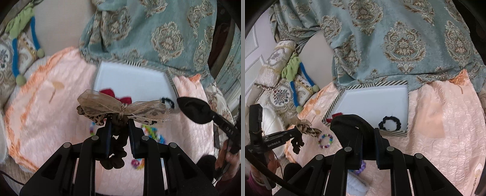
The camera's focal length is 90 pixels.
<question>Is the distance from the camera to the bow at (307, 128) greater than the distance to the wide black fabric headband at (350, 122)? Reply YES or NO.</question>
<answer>YES</answer>
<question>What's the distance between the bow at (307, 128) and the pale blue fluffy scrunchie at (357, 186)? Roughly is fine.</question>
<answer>17 centimeters</answer>
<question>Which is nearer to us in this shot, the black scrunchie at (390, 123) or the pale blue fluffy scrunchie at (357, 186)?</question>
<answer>the pale blue fluffy scrunchie</answer>
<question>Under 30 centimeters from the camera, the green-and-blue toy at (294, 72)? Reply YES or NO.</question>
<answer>NO</answer>
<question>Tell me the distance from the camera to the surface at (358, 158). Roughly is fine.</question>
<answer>6 centimeters</answer>
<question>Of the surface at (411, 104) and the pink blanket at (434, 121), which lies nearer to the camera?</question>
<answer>the pink blanket at (434, 121)</answer>
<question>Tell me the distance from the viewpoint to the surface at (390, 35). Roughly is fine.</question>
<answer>37 centimeters</answer>
